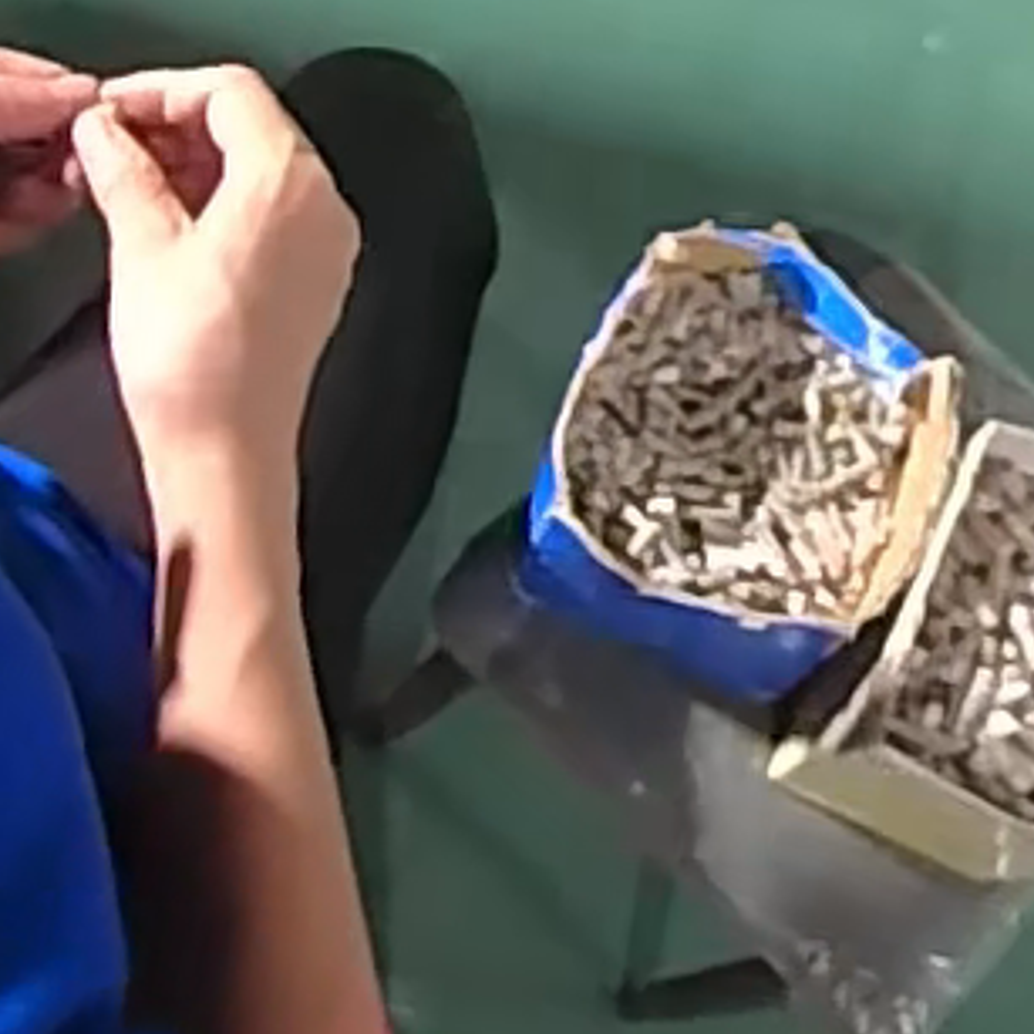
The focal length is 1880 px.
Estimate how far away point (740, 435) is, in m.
0.712
